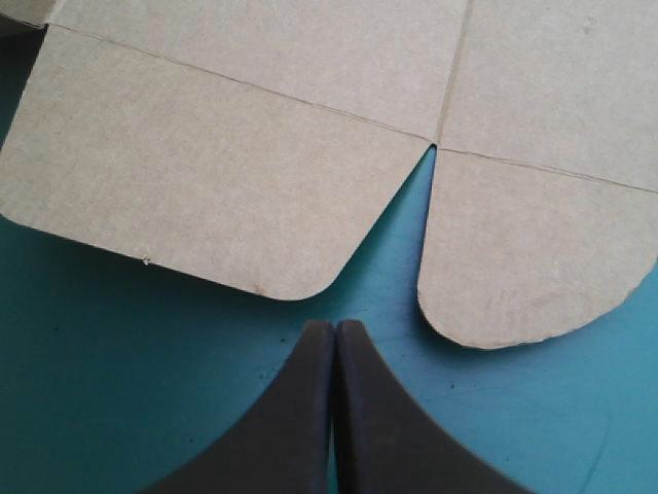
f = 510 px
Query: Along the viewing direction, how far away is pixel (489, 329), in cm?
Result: approx. 19.6 cm
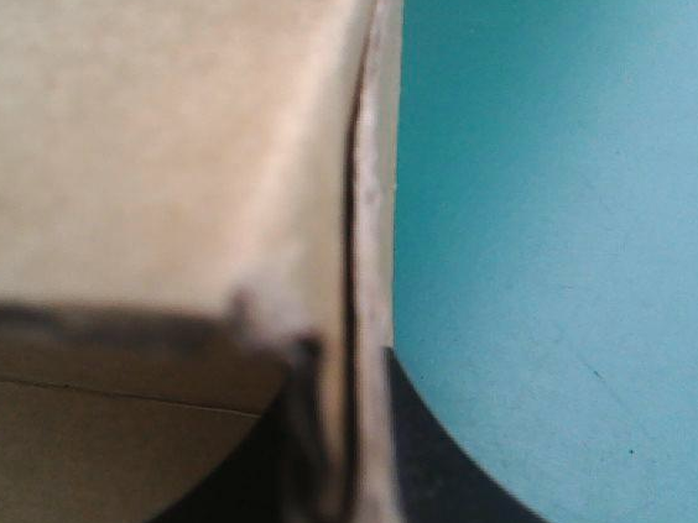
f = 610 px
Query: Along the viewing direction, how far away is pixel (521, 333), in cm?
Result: approx. 25.5 cm
